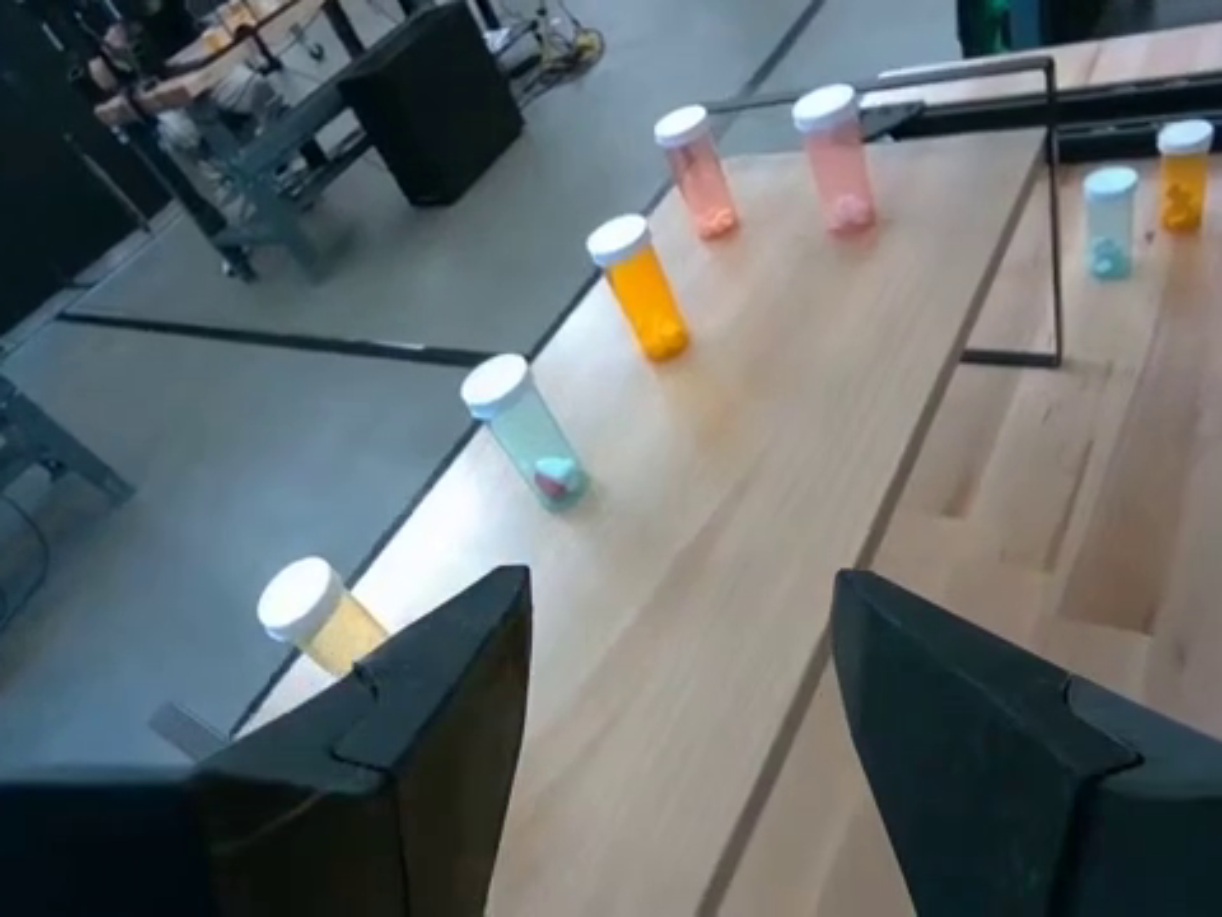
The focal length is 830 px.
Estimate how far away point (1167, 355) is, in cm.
44.3
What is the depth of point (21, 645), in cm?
233.6
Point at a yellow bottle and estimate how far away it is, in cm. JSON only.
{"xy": [314, 615], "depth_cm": 25.1}
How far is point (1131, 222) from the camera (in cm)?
48.2
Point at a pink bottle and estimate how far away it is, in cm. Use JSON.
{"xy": [828, 110], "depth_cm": 35.1}
